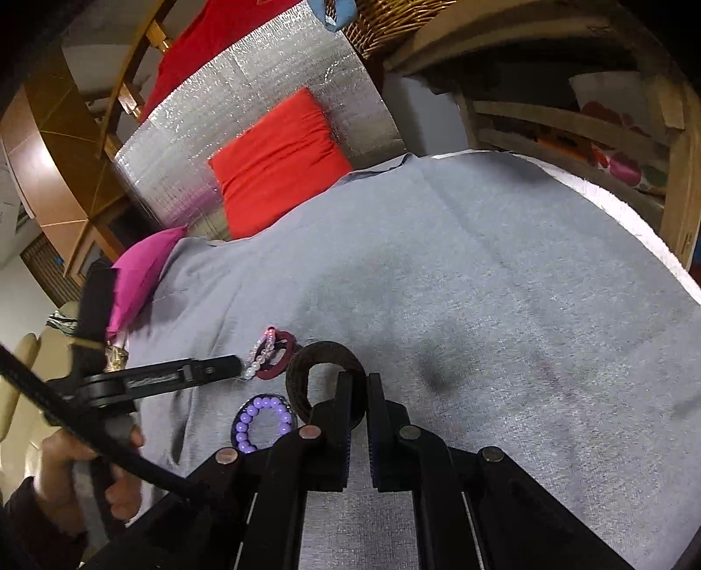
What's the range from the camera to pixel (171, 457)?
214 mm.

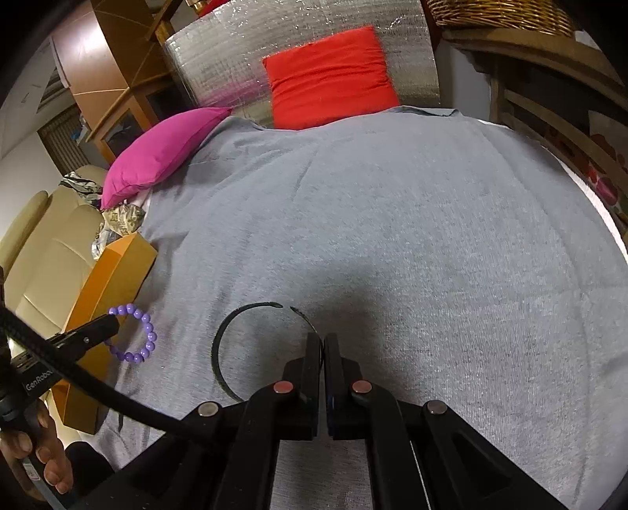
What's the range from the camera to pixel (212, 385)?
191 mm.

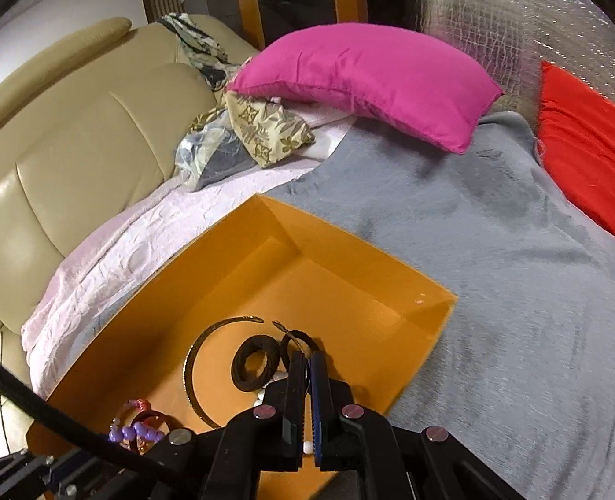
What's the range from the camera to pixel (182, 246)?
313 mm.

